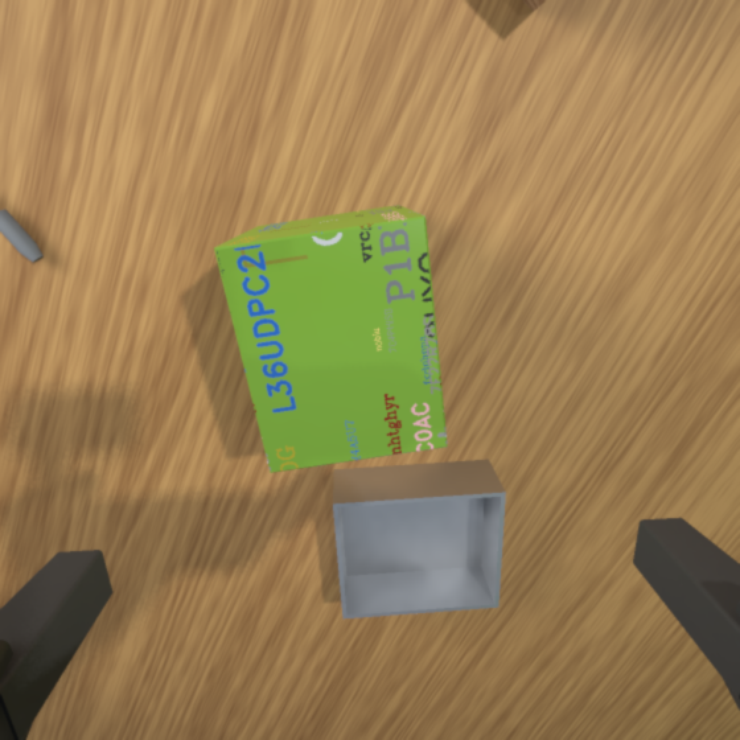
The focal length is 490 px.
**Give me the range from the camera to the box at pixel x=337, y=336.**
7.6 in

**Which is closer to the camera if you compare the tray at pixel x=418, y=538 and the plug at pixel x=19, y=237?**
the plug

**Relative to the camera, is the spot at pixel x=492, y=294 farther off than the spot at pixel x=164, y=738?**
no

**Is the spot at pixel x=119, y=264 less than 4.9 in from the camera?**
no

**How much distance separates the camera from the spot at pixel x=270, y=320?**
7.5 in

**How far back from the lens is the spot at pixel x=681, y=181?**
10.8 in

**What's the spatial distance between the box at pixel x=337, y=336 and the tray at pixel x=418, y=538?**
8.3 in

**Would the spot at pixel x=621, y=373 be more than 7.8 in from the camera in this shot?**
yes

